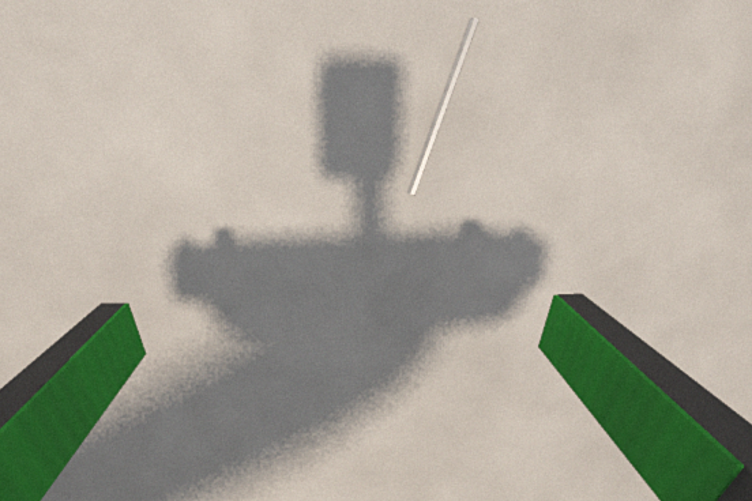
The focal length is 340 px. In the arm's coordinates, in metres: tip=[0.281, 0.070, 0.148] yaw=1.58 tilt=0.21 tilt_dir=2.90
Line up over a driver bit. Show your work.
Driver bit: at (444, 104)
Where the gripper would land: (330, 253)
Offset right in the image ≈ 0.049 m
Offset up in the image ≈ 0.063 m
Image right, in the arm's axes = (cos(yaw), sin(yaw)) = (cos(1.58), sin(1.58)) = (-0.009, 1.000)
Image up, in the arm's axes = (-sin(yaw), cos(yaw)) = (-1.000, -0.009)
Move = offset right × image right + offset up × image up = 0.049 × (-0.009, 1.000) + 0.063 × (-1.000, -0.009) = (-0.063, 0.048) m
Target = tip + move = (0.281, 0.070) + (-0.063, 0.048) = (0.218, 0.118) m
Distance to move = √((-0.063)² + 0.048²) = 0.079 m
Lined up to begin with (within 0.02 m)? 0.079 ≥ 0.02, so no
